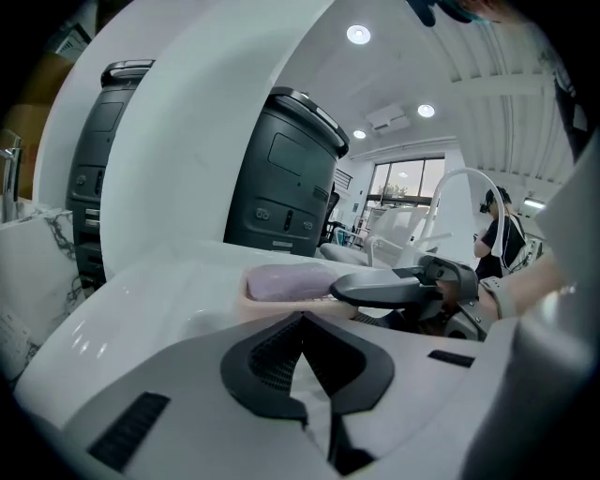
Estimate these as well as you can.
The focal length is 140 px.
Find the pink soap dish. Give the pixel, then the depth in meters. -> (265, 307), 0.11 m
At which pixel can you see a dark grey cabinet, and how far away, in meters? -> (280, 177), 0.51 m
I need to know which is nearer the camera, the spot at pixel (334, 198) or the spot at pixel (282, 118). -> The spot at pixel (282, 118).
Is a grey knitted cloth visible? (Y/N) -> N.
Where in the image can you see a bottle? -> Bottle not visible.
